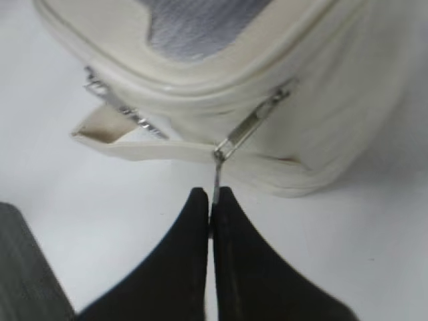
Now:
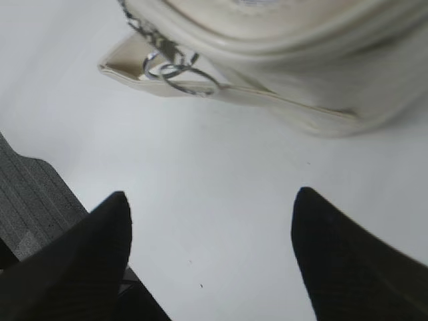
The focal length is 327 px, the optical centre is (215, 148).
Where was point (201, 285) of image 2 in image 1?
hidden
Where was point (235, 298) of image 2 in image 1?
hidden
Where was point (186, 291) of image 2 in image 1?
hidden
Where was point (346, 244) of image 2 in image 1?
on the gripper
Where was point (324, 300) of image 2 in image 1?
on the gripper
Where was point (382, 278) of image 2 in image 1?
on the gripper
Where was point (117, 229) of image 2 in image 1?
on the gripper
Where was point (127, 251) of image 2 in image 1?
on the gripper
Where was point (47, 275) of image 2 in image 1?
on the gripper
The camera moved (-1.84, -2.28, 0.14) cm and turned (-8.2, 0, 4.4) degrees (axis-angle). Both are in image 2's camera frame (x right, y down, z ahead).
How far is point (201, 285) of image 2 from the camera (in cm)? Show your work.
Same point in image 1: hidden, so can't triangulate
Depth by eye ~ 18.8 cm
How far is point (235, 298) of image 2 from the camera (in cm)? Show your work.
Same point in image 1: hidden, so can't triangulate
Depth by eye ~ 17.8 cm
